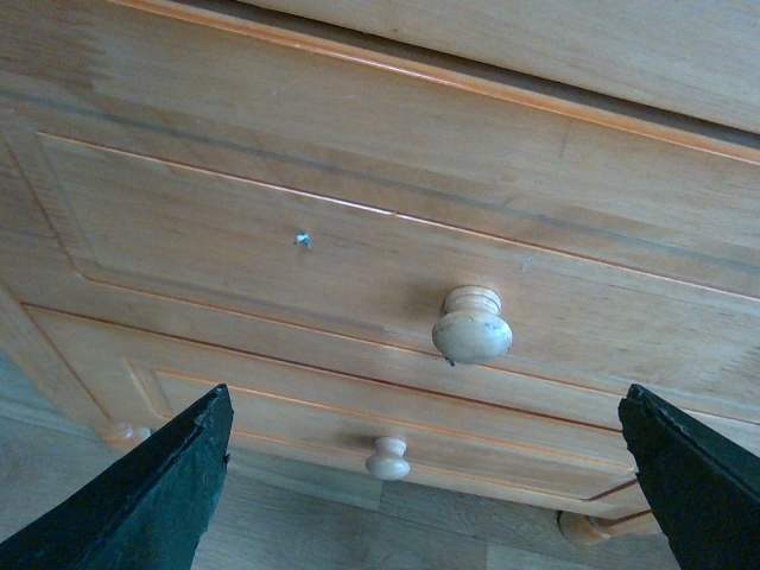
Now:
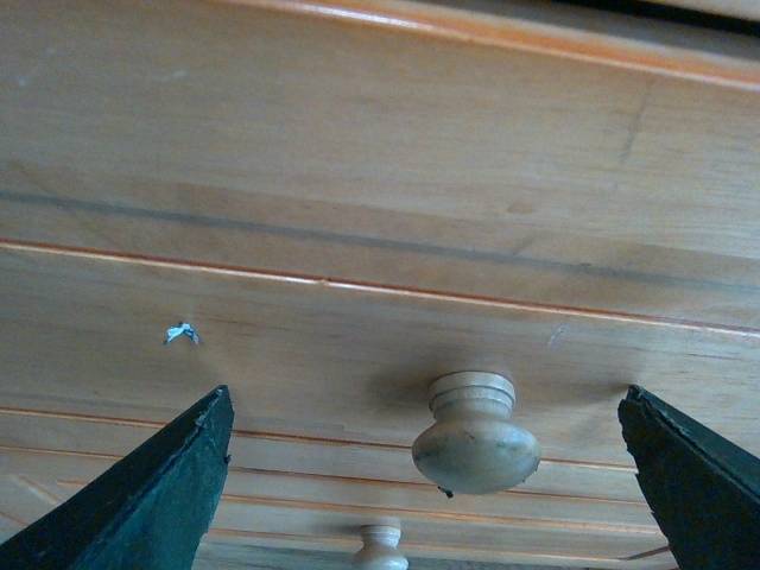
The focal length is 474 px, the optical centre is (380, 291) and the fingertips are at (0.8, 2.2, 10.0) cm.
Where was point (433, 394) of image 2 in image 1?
[448, 300]
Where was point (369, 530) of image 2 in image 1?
[382, 440]
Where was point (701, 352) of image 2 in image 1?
[616, 283]
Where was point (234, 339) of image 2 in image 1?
[331, 248]
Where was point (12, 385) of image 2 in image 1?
[172, 273]
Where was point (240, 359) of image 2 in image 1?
[330, 264]
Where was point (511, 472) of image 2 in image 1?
[492, 343]
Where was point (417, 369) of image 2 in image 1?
[440, 281]
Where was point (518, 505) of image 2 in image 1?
[501, 423]
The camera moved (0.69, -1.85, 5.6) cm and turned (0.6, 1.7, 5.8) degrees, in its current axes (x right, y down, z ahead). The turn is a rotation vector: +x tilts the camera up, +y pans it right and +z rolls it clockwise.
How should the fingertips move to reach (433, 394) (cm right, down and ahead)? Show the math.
Same point in image 1: (448, 300)
Lens distortion: small
With the camera's turn undone = (448, 300) rotated by (-0.6, -1.7, -5.8) degrees = (435, 299)
Shift in y = 299 − 394 = -95 px
Pixels from centre = 299 − 291 = 8 px
Depth = (focal length × move down − pixels from centre × move ahead) / shift = (474 × (-1.85) − 8 × 5.6) / (-95) = (-876.9 − 44.8) / (-95) = -921.7 / (-95) = 9.7 cm
Right of the camera = (x − centre x) × depth / focal length = (433 − 380) × 9.7 / 474 = 1.1 cm
Down from the camera = (y − centre y) × depth / focal length = (394 − 291) × 9.7 / 474 = 2.1 cm
From the fingertips = (right, down, depth) − fingertips = (1.1, 2.1, 9.7) − (0.8, 2.2, 10.0) = (0.3, -0.1, -0.3) cm
Between the fingers? yes
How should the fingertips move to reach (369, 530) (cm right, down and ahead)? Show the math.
Same point in image 1: (382, 440)
Lens distortion: small
With the camera's turn undone = (382, 440) rotated by (-0.6, -1.7, -5.8) degrees = (383, 445)
Shift in y = 445 − 530 = -85 px
Pixels from centre = 445 − 291 = 154 px
Depth = (focal length × move down − pixels from centre × move ahead) / shift = (474 × (-1.85) − 154 × 5.6) / (-85) = (-876.9 − 862.4) / (-85) = -1739.3 / (-85) = 20.5 cm
Right of the camera = (x − centre x) × depth / focal length = (369 − 380) × 20.5 / 474 = -0.5 cm
Down from the camera = (y − centre y) × depth / focal length = (530 − 291) × 20.5 / 474 = 10.3 cm
From the fingertips = (right, down, depth) − fingertips = (-0.5, 10.3, 20.5) − (0.8, 2.2, 10.0) = (-1.3, 8.1, 10.5) cm
Between the fingers? no
